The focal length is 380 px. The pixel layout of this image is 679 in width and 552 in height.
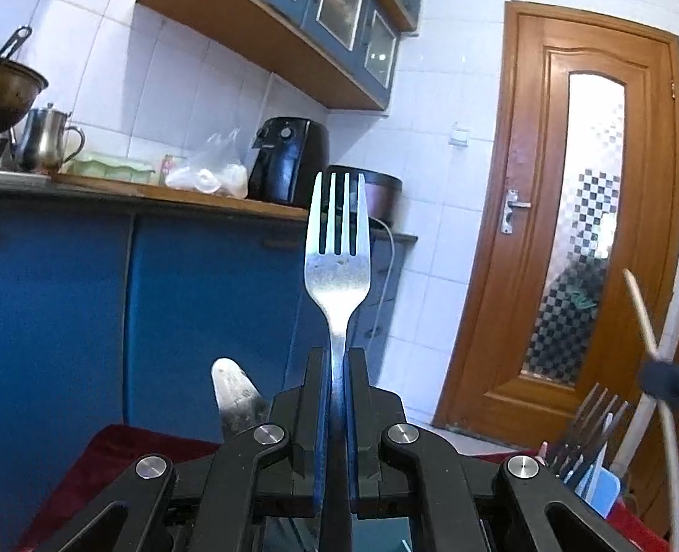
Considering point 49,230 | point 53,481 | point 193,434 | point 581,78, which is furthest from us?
point 581,78

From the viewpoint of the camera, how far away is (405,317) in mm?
1607

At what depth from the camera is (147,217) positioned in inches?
19.14

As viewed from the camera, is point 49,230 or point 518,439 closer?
point 49,230

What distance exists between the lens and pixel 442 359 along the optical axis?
1.544 metres

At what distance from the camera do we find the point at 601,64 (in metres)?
1.139

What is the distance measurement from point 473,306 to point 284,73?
1177mm

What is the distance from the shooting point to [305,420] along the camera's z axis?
0.279 ft

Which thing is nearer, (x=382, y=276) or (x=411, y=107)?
(x=382, y=276)

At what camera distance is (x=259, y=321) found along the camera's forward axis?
787 mm

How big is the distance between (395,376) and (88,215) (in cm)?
145.5

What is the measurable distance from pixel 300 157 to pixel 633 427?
1649 mm

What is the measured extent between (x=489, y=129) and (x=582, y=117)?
16.18 inches

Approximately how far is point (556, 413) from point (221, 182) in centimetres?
149.7

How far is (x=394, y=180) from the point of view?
1.380 m

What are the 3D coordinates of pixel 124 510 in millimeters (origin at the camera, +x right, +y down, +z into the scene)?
(-41, 46, 55)

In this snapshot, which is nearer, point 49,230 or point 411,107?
point 49,230

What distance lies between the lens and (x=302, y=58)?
3.693ft

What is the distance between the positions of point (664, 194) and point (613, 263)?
372 millimetres

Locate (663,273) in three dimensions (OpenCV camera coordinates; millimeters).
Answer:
(1270, 9, 1096)

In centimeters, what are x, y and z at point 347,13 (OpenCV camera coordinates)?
(2.7, -91.8, 111.1)

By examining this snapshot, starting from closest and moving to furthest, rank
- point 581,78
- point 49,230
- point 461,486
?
point 461,486 → point 49,230 → point 581,78

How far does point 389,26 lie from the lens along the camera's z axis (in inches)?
54.96
